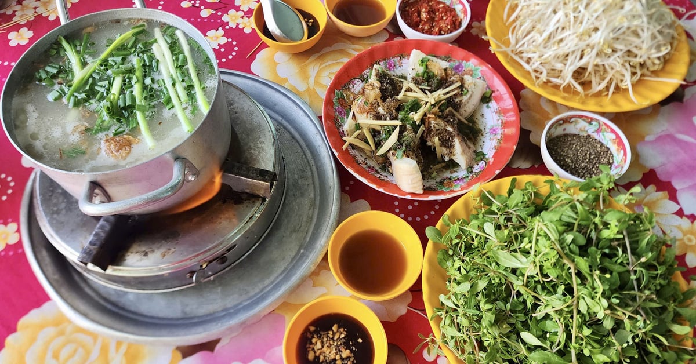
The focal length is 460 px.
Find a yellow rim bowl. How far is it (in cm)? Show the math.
Position in the image: (389, 229)
Opposite edges: (333, 234), (421, 264)
Apparent size = √((421 - 333)² + (264 - 234)²) = 93 px
Actual size ≈ 9.1 cm
Distance = focal length × actual size / apparent size = 460 × 9.1 / 93 = 45.0 cm
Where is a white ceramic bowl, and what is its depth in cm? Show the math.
Position in the image: (592, 130)
Opposite edges: (542, 133), (630, 148)
Apparent size = √((630 - 542)² + (148 - 133)²) = 89 px
Actual size ≈ 9.7 cm
Distance = focal length × actual size / apparent size = 460 × 9.7 / 89 = 50.1 cm
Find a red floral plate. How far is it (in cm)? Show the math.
Position in the image: (486, 119)
Opposite edges: (325, 98), (517, 138)
Apparent size = √((517 - 325)² + (138 - 98)²) = 196 px
Actual size ≈ 21.9 cm
Distance = focal length × actual size / apparent size = 460 × 21.9 / 196 = 51.4 cm
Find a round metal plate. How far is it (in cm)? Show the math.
Position in the image: (229, 284)
Opposite edges: (82, 326), (335, 173)
Apparent size = √((335 - 82)² + (326 - 173)²) = 296 px
Actual size ≈ 28.5 cm
Distance = focal length × actual size / apparent size = 460 × 28.5 / 296 = 44.3 cm
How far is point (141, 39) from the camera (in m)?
0.42
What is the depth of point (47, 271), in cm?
43.2
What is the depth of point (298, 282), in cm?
43.9
